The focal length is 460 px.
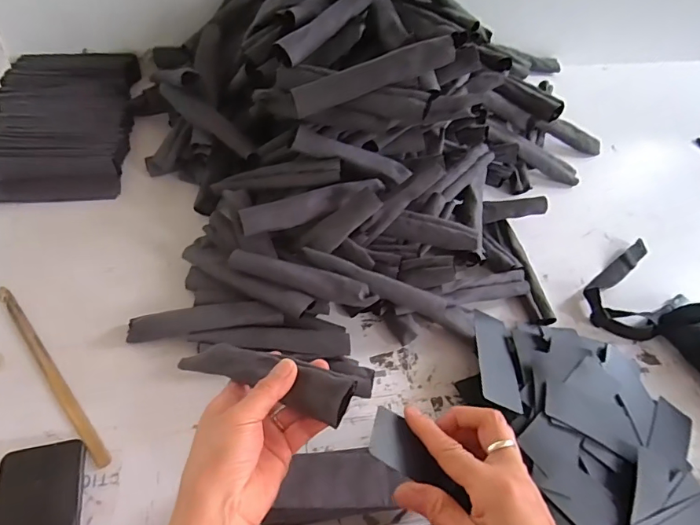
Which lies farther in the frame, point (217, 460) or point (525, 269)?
point (525, 269)

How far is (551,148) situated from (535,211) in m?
0.226

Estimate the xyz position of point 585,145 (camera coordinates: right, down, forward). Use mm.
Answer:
(408, -206, 845)

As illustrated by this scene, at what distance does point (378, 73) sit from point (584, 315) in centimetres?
41.6

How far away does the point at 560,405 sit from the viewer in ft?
1.673

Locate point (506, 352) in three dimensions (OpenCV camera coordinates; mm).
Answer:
(183, 106, 565)

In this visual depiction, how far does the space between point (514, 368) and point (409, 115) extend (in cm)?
31.3

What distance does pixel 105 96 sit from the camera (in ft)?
2.312

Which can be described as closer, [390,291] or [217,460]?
[217,460]

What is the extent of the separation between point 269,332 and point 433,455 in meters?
0.248

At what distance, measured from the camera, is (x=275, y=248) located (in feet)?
1.893

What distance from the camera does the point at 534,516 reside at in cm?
28.4

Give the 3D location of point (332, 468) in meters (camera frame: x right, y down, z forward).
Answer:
(-0.017, 0.194, 0.434)

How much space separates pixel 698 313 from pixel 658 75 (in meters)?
0.651

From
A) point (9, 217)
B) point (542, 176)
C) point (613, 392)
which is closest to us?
point (613, 392)

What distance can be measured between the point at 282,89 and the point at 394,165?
17.2 centimetres

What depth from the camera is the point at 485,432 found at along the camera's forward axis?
0.333 meters

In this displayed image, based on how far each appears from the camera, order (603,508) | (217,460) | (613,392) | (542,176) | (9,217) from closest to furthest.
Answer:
(217,460), (603,508), (613,392), (9,217), (542,176)

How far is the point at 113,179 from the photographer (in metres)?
0.646

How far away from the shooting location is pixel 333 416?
0.338 m

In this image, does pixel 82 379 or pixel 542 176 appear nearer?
pixel 82 379

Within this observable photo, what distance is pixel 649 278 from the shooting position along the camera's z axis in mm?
710

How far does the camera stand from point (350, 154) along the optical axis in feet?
1.896
